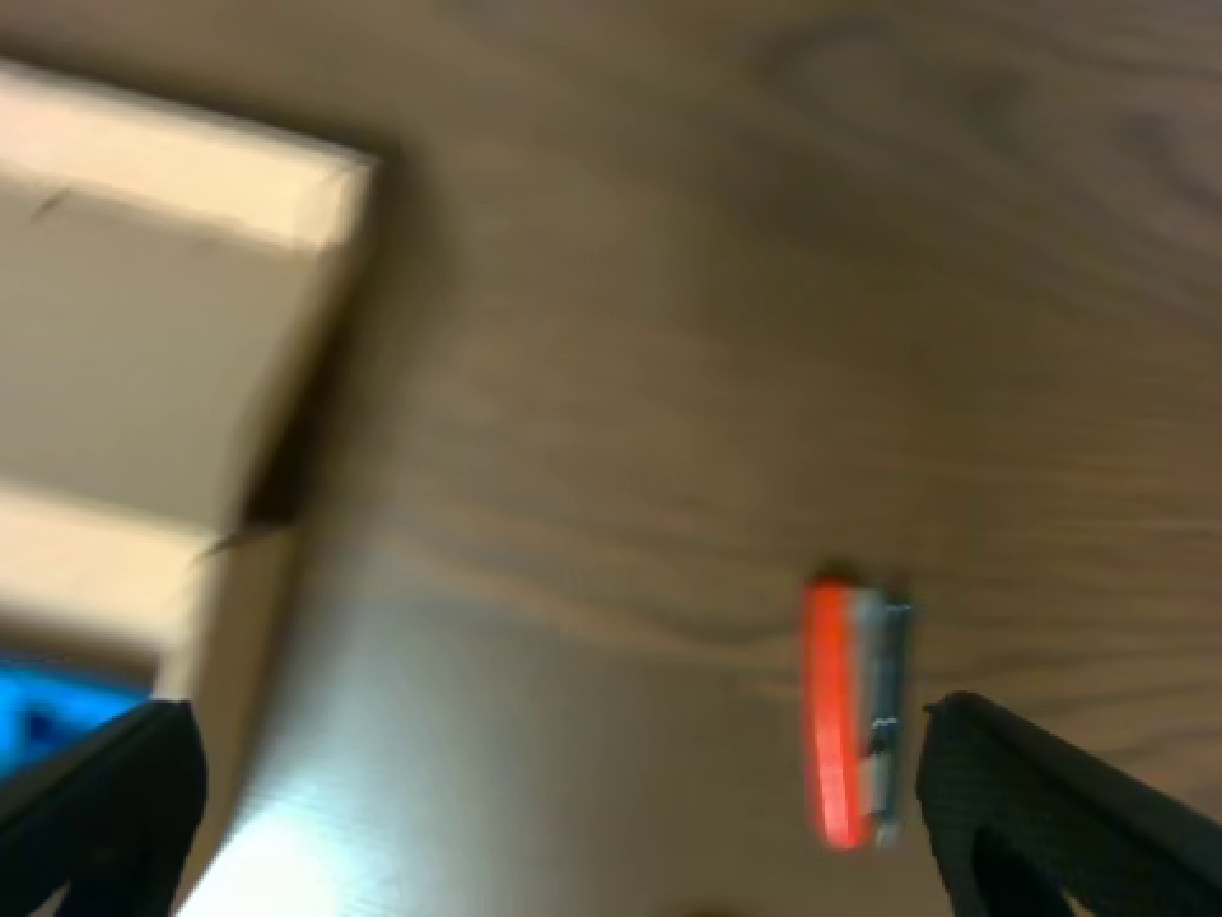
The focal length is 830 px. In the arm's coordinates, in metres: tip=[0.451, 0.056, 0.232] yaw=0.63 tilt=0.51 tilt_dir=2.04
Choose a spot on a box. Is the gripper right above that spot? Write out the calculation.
Box: at (54, 253)
Spot straight below the gripper: (501, 582)
Offset right in the image ≈ -0.162 m
Offset up in the image ≈ 0.118 m
Image right, in the arm's axes = (cos(yaw), sin(yaw)) = (cos(0.63), sin(0.63)) = (0.808, 0.589)
Image up, in the arm's axes = (-sin(yaw), cos(yaw)) = (-0.589, 0.808)
Move = offset right × image right + offset up × image up = -0.162 × (0.808, 0.589) + 0.118 × (-0.589, 0.808) = (-0.200, 0.000) m
Goal = tip + move = (0.451, 0.056) + (-0.200, 0.000) = (0.251, 0.056) m
Distance to move = √((-0.200)² + 0.000²) = 0.200 m
Lined up (within 0.02 m)? 0.200 ≥ 0.02, so no
